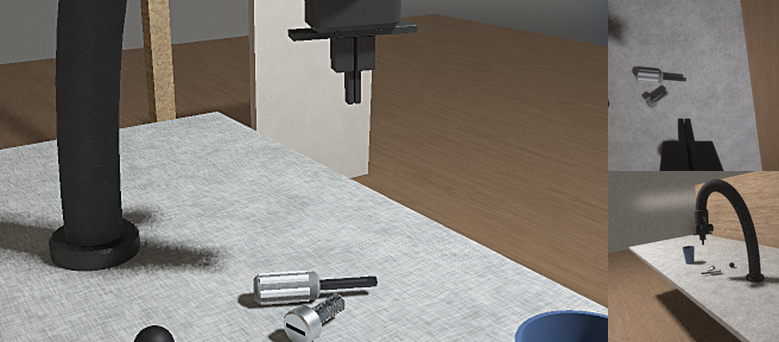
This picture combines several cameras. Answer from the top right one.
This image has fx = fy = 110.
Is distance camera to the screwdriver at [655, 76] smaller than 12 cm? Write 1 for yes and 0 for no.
0
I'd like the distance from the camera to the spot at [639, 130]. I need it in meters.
0.312 m
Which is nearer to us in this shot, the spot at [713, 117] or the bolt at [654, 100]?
the bolt at [654, 100]
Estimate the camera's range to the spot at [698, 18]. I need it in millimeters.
244 mm
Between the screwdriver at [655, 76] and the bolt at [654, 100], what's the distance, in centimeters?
6.2 cm
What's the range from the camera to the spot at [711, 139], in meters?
0.372 m
